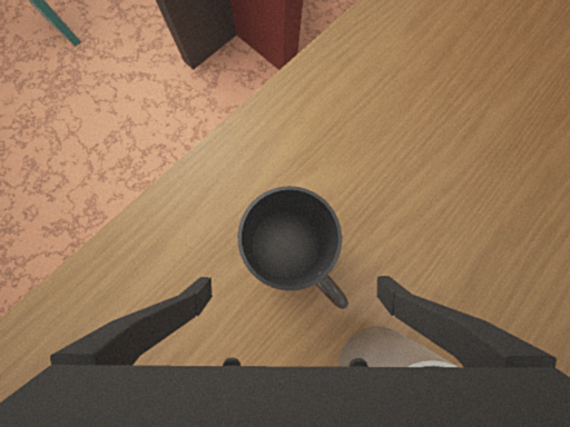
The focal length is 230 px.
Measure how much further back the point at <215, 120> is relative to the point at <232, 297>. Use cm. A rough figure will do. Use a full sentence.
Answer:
The difference in camera distance, the point at <215, 120> minus the point at <232, 297>, is 85 centimetres.
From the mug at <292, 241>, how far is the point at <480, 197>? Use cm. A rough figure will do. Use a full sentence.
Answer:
The distance separating the mug at <292, 241> and the point at <480, 197> is roughly 24 centimetres.
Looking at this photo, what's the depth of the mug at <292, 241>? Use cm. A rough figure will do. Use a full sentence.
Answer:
From the viewpoint of this photo, the mug at <292, 241> is 26 centimetres away.
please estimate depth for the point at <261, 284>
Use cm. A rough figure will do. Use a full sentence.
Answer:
The depth of the point at <261, 284> is 25 centimetres.
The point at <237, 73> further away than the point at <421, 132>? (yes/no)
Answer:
Yes.
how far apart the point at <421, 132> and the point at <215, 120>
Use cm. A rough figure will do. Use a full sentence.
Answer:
A straight line from the point at <421, 132> to the point at <215, 120> would be 101 centimetres long.
